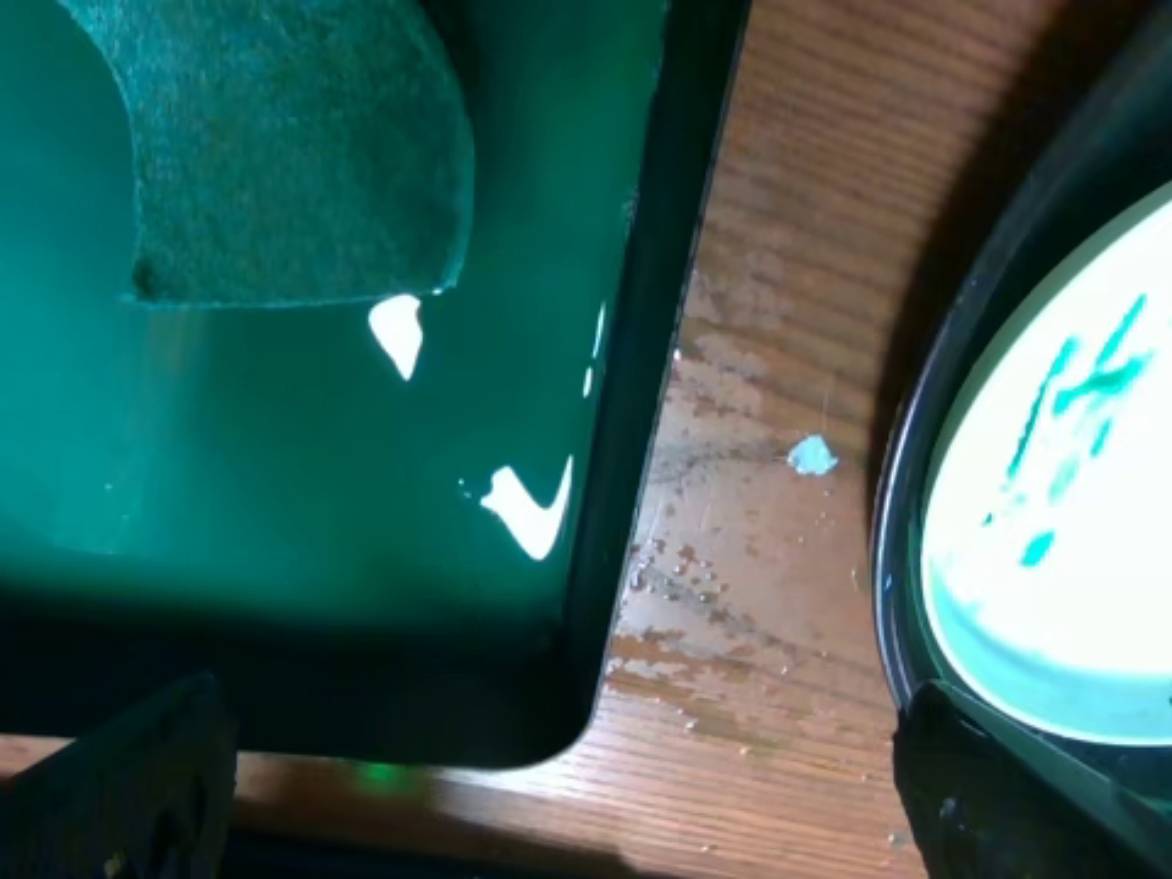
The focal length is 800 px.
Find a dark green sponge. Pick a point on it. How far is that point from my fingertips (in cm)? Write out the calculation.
Where the fingertips would meet: pixel (558, 721), depth ≈ 9.5 cm
Dark green sponge: pixel (282, 147), depth ≈ 14.7 cm
Ahead = object depth - fingertip depth = 14.7 - 9.5 = 5.2 cm
Right of the fingertips ≈ -5.2 cm
Down from the fingertips ≈ -8.8 cm
Distance = √(ahead² + right² + down²) = √(5.2² + (-5.2)² + (-8.8)²) = 11.5 cm
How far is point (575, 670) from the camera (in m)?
0.22
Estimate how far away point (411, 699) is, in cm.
22.9
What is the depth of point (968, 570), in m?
0.23
